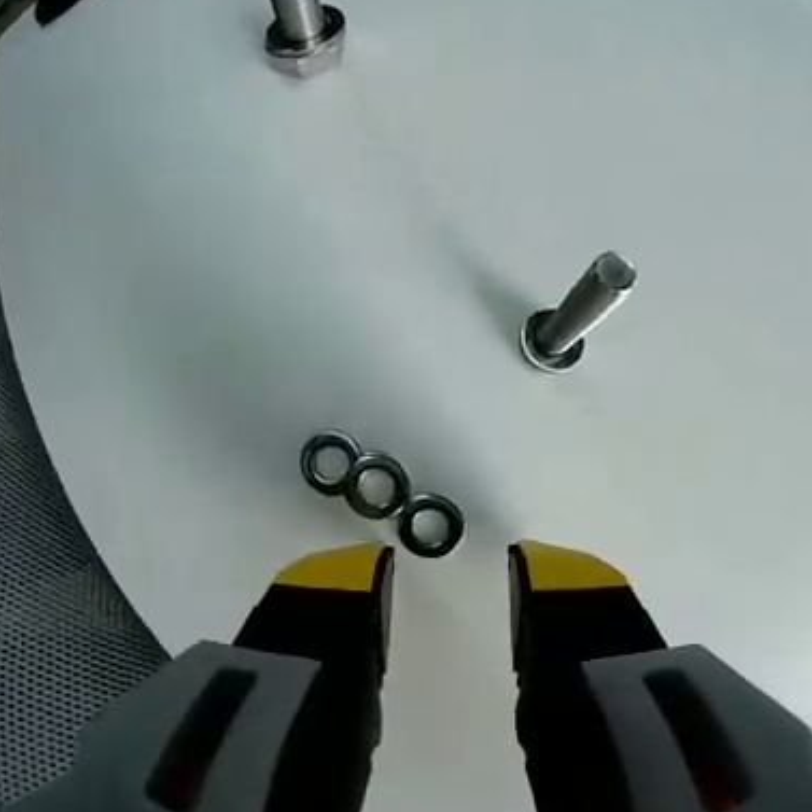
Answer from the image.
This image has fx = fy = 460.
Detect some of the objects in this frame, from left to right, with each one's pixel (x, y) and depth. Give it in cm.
- metal ring: [276, 44], 15.3 cm
- metal ring: [367, 462], 13.2 cm
- silver metal bolt: [552, 341], 12.5 cm
- metal ring: [565, 362], 13.4 cm

